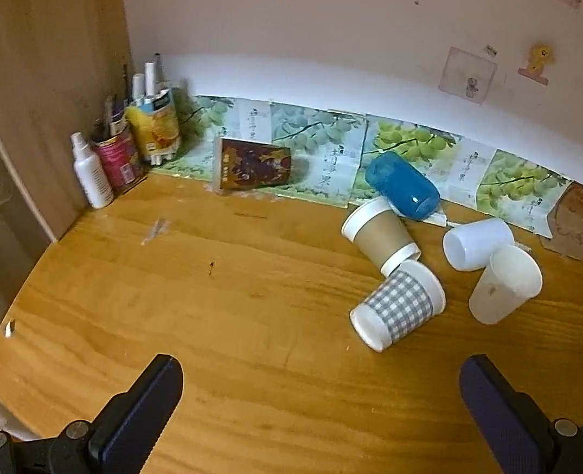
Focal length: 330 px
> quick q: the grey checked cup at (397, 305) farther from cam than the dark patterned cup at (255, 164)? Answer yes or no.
No.
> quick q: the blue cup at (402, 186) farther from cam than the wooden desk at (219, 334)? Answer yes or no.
Yes.
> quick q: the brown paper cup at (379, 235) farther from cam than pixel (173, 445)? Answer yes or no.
Yes.
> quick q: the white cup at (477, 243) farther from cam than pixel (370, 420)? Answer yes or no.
Yes.
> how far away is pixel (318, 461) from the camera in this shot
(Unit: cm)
Estimated at 26.3 cm.
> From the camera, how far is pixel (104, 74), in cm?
Somewhere near 44.7 cm.
